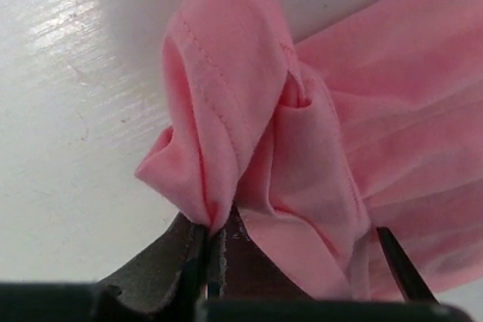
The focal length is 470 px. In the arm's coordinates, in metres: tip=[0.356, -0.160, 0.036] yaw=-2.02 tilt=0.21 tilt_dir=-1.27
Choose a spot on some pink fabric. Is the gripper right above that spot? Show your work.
Pink fabric: at (446, 117)
Spot straight below the gripper: (207, 149)
Gap right in the picture ~ 0.085 m
Gap up in the picture ~ 0.012 m
Picture right, in the arm's axes = (cos(yaw), sin(yaw)) = (cos(-2.02), sin(-2.02)) = (-0.434, -0.901)
Picture up, in the arm's axes = (-sin(yaw), cos(yaw)) = (0.901, -0.434)
Move = gap right * picture right + gap up * picture up = 0.085 * (-0.434, -0.901) + 0.012 * (0.901, -0.434) = (-0.026, -0.082) m
New position = tip + move = (0.356, -0.160) + (-0.026, -0.082) = (0.330, -0.242) m
Length of the move = sqrt((-0.026)**2 + (-0.082)**2) = 0.086 m
Lined up (within 0.02 m)? 0.086 >= 0.02, so no
